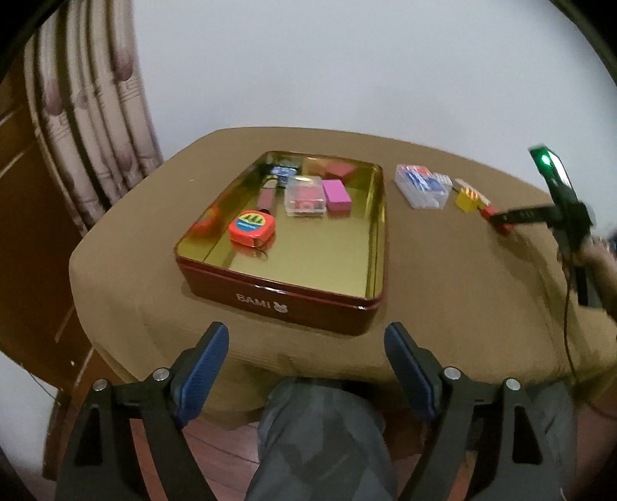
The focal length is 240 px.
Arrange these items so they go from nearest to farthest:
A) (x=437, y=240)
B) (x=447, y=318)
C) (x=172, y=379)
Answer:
(x=172, y=379)
(x=447, y=318)
(x=437, y=240)

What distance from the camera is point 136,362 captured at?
0.280 meters

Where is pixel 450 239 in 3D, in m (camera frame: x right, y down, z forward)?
(0.189, -0.030, 0.275)

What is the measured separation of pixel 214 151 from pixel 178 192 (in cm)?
19.3

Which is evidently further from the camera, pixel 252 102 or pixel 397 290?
pixel 252 102

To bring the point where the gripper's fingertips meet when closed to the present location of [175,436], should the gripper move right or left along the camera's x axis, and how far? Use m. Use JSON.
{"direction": "left", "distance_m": 0.037}

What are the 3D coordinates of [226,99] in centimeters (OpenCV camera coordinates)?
(-24.9, -49.3, 56.3)

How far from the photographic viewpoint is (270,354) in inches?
7.23

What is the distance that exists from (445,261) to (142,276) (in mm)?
363

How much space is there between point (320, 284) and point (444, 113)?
1.826ft

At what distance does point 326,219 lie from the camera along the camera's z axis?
0.294 m

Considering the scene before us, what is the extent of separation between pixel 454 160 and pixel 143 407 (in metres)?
0.691

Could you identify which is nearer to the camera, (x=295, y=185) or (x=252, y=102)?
(x=295, y=185)

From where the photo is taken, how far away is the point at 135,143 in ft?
2.047

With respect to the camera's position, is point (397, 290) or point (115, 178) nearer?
point (397, 290)

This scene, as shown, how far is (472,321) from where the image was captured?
195 mm

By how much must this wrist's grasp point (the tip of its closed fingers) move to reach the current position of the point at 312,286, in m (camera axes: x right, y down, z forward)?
(0.004, -0.012, 0.096)

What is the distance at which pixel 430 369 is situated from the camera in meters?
0.071

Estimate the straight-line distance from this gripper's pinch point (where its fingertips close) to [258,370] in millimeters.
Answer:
109

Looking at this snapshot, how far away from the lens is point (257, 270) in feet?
0.778

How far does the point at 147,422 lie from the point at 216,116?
0.805 m

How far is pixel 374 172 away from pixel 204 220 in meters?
0.235

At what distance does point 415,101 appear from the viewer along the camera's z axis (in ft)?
1.469

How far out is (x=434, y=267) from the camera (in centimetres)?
24.4

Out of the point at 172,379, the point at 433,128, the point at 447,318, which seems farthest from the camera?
the point at 433,128

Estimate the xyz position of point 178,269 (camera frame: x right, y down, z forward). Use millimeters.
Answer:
(-148, 8, 241)

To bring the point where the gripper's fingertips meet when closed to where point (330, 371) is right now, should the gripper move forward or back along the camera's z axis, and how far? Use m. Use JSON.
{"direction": "forward", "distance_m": 0.050}
